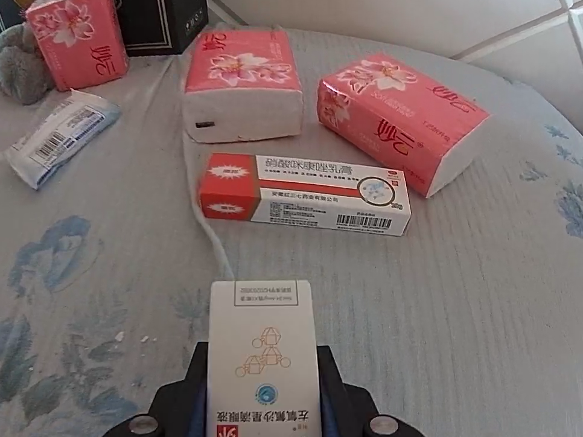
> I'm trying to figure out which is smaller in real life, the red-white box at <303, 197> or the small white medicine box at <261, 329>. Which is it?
The small white medicine box.
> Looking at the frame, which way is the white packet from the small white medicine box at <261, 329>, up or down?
Up.
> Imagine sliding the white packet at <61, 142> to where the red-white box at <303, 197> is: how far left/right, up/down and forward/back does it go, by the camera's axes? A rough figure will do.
Right by 0.20 meters; down by 0.06 meters; back by 0.05 meters.
